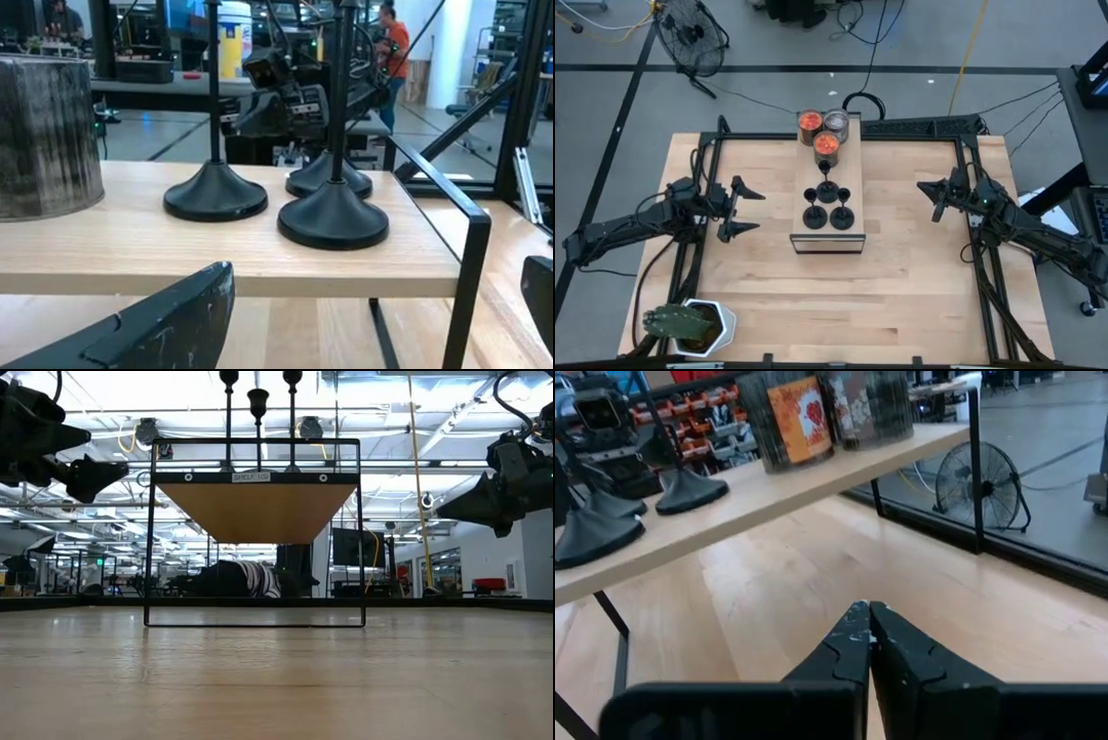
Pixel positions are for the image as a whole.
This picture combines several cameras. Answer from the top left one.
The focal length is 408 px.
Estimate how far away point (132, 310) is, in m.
0.076
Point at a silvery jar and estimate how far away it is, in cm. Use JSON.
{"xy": [19, 130], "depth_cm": 21.6}
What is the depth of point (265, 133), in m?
0.562
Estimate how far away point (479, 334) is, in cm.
39.6
